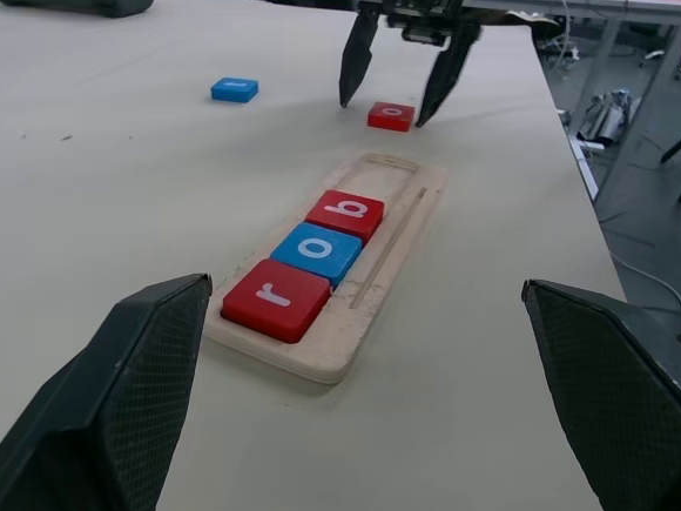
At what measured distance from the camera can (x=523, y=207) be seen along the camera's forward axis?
0.269m

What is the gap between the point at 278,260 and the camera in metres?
0.195

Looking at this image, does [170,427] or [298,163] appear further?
[298,163]

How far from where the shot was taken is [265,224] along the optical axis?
0.240 meters

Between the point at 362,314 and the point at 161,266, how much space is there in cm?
9.3

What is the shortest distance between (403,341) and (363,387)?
1.08 inches

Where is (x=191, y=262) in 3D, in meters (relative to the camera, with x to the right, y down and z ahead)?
(-0.067, 0.003, 0.210)

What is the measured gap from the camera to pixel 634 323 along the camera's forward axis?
7.1 cm

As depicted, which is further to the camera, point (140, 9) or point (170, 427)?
point (140, 9)

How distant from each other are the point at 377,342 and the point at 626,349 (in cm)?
11.3

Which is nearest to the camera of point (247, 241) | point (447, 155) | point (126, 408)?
point (126, 408)

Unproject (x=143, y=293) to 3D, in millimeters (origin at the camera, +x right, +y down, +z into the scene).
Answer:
(-35, 7, 82)

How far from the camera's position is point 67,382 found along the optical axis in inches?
2.35

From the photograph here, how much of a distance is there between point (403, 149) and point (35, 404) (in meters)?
0.290

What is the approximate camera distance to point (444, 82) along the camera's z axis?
12.60 inches

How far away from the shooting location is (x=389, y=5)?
11.98 inches

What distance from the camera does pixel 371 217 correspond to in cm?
22.5

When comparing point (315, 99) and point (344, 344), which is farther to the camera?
point (315, 99)

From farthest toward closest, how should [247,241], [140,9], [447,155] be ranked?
[140,9] → [447,155] → [247,241]

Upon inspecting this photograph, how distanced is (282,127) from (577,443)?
0.982 ft

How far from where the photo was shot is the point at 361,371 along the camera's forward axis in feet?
0.540

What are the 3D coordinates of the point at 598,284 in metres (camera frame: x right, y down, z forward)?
(0.120, 0.014, 0.215)
